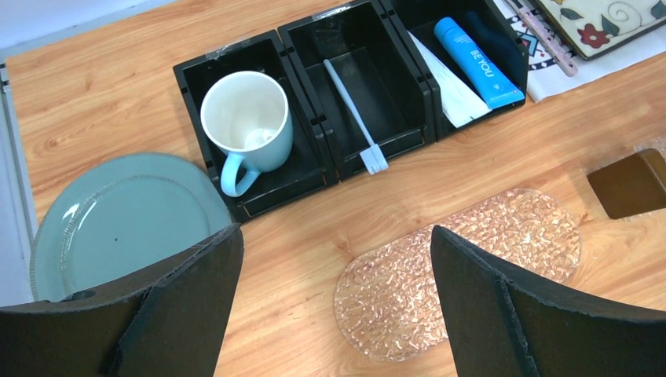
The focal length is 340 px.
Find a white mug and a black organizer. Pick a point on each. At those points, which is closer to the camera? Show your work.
White mug: at (246, 117), depth: about 38.2 cm
Black organizer: at (354, 34), depth: about 42.3 cm
Comparison: 38.2 < 42.3
Answer: white mug
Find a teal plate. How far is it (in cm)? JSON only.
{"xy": [142, 207], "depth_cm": 39.4}
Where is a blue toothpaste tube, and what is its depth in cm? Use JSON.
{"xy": [500, 93], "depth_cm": 38.0}
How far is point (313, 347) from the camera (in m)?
0.362
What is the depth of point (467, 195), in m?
0.405
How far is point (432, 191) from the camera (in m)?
0.407
